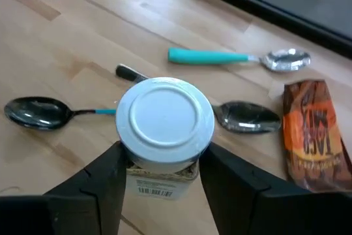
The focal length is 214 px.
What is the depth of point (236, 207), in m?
0.075
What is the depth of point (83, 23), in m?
0.316
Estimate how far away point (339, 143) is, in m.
0.235
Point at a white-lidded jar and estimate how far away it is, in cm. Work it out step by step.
Pixel: (165, 126)
Edge pixels: (124, 146), (207, 99)
Apparent size = √((207 − 124)² + (146 − 99)²) = 95 px
Actual size ≈ 4.4 cm
Distance from the camera = focal length × actual size ÷ apparent size = 214 × 4.4 ÷ 95 = 9.9 cm
